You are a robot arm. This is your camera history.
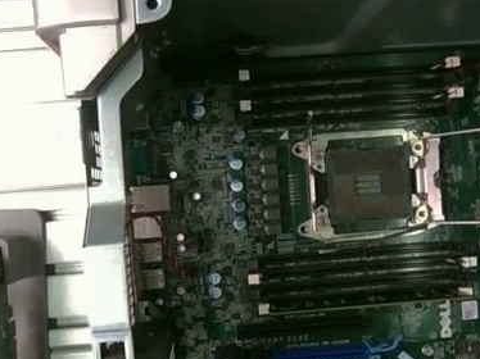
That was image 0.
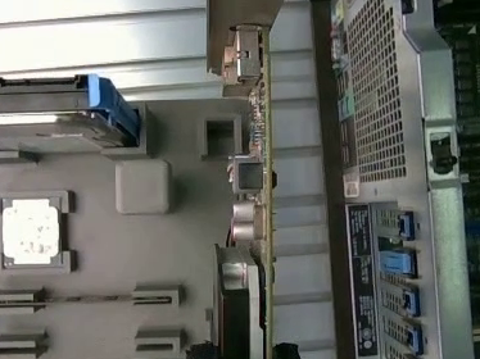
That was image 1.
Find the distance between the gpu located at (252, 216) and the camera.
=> Depth: 157 millimeters.
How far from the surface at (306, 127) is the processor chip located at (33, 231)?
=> Roughly 233 millimeters.
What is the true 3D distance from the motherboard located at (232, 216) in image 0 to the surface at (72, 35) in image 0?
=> 181 millimeters
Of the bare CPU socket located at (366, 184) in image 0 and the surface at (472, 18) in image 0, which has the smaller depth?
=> That's the surface at (472, 18) in image 0.
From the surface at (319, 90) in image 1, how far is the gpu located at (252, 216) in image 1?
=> That's roughly 265 millimeters.
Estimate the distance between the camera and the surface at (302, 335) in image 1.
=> Looks like 412 millimeters.
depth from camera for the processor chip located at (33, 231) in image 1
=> Depth: 384 millimeters.
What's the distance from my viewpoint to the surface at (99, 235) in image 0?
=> Roughly 203 millimeters.
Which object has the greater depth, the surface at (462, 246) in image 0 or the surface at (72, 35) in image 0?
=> The surface at (462, 246) in image 0 is more distant.
